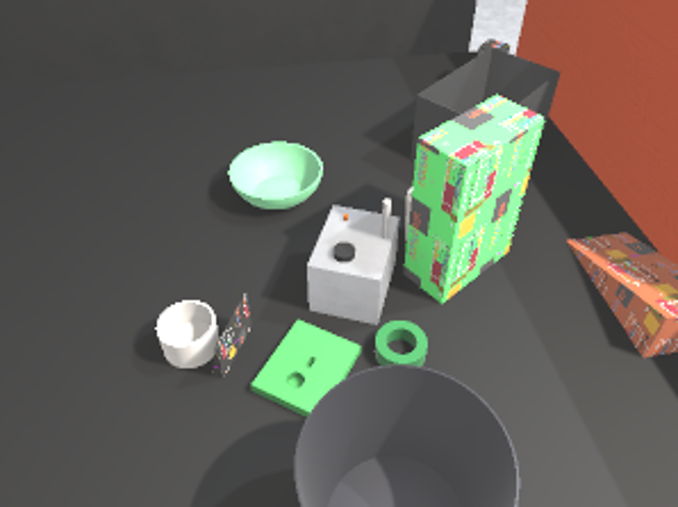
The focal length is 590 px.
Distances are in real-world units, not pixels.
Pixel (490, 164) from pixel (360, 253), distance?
Approx. 16.3 centimetres
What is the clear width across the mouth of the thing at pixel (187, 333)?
Approx. 5.3 centimetres
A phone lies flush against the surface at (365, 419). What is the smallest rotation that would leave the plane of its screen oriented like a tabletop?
Approx. 81 deg
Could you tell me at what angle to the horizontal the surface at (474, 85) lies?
Approx. 89 deg
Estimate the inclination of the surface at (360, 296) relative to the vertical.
Approx. 0 deg
